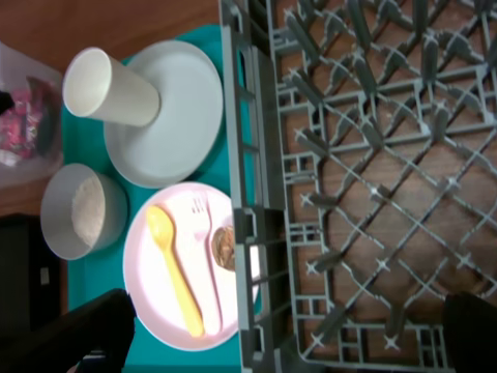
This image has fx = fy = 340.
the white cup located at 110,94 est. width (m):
0.066
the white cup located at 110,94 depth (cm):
35.9
